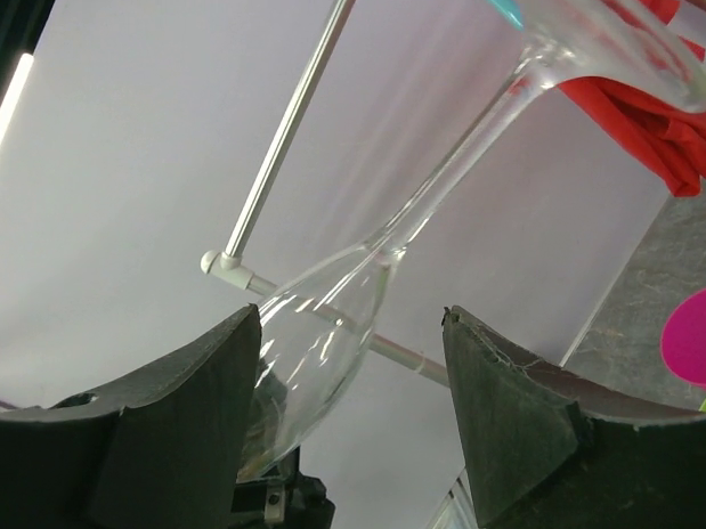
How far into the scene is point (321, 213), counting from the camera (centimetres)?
~71 centimetres
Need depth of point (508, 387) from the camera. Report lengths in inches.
~3 inches
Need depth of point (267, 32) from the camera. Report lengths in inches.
~26 inches
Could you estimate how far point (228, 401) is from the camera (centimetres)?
~11 centimetres
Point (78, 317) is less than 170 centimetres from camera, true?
yes
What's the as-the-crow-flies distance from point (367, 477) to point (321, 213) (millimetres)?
~484 millimetres
